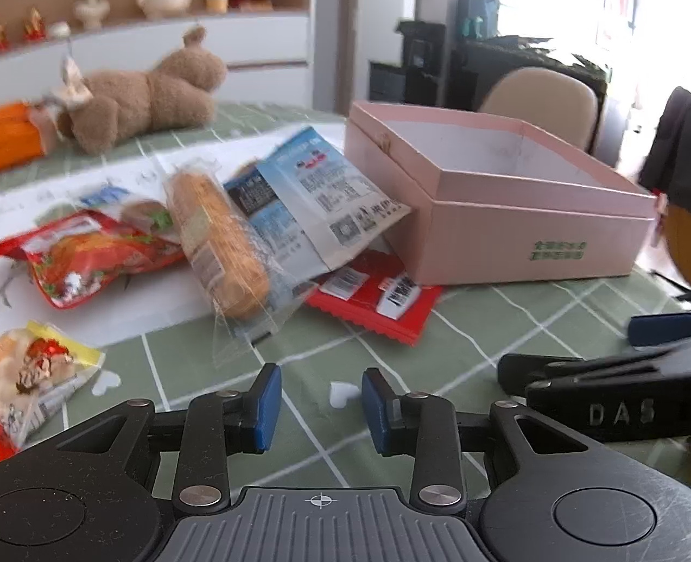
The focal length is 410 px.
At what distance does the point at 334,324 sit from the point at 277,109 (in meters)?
0.494

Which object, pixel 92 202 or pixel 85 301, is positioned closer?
pixel 85 301

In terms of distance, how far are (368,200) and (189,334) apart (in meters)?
0.120

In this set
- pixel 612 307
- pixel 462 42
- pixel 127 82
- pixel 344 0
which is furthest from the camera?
pixel 344 0

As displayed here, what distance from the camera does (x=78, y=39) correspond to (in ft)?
2.814

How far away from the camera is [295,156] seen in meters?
0.268

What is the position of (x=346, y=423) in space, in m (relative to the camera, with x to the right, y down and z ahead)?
(0.001, 0.057, 0.158)

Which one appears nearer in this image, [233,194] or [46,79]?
[233,194]

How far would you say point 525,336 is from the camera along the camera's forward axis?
0.685ft

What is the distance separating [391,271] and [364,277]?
18 mm

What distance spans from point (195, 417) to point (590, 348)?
0.698 feet

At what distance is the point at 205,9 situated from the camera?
112.3 cm

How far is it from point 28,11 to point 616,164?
2780 millimetres

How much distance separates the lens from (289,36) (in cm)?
124.3

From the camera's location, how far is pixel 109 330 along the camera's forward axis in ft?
0.605

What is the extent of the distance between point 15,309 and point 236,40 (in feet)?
4.213

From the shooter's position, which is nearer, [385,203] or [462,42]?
[385,203]

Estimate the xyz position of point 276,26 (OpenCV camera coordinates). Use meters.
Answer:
(-0.228, -0.885, 1.201)

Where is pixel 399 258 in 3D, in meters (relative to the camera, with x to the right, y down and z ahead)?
(0.033, -0.014, 0.246)

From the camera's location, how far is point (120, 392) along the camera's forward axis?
0.155m

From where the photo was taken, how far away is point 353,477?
13.8 centimetres

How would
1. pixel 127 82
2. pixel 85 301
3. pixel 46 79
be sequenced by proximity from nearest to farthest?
pixel 85 301 → pixel 127 82 → pixel 46 79

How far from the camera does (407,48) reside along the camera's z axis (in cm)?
210.4
